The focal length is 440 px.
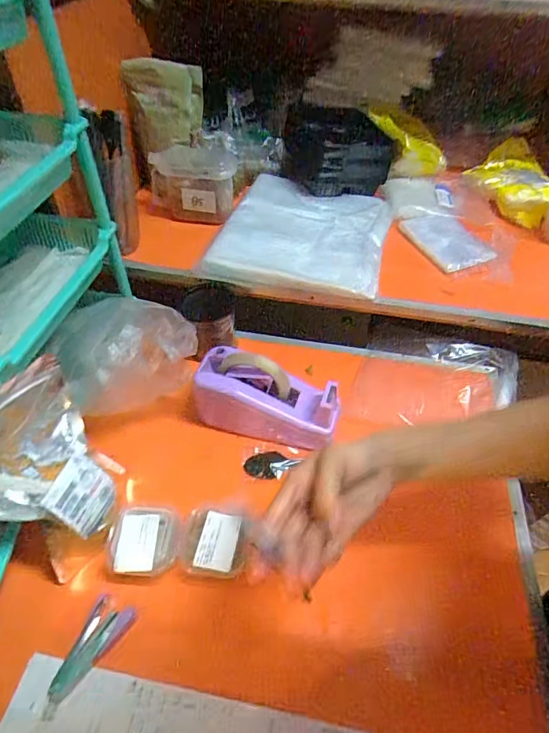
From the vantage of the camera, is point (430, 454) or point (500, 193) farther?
point (500, 193)

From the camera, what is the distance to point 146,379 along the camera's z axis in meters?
0.546

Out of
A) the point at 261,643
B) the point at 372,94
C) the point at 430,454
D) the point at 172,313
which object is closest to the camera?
the point at 430,454

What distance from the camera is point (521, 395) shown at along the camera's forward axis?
1.995ft

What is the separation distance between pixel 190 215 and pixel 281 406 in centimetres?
39.1

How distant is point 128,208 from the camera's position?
75.1cm

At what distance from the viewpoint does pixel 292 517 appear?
1.128 feet

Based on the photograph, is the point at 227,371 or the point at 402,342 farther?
the point at 402,342

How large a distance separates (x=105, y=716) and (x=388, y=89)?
95.5 cm

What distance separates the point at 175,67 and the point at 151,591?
68.6cm

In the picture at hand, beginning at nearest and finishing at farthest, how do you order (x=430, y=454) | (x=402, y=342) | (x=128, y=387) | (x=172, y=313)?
(x=430, y=454), (x=128, y=387), (x=172, y=313), (x=402, y=342)

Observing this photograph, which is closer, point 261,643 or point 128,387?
point 261,643

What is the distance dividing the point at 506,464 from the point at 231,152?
629 millimetres

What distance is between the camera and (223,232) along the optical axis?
701 millimetres

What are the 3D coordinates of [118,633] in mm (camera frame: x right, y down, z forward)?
(-160, 273, 449)

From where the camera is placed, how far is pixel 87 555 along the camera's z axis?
0.486 m

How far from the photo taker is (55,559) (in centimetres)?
46.8

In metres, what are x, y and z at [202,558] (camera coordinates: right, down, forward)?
(-0.076, 0.203, 0.463)

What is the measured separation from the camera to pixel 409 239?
714 millimetres

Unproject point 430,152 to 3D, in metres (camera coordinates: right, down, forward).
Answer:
(0.270, -0.370, 0.760)

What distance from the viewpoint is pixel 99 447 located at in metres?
0.589

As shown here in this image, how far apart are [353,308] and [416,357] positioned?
12.7 centimetres

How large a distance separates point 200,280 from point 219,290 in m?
0.032
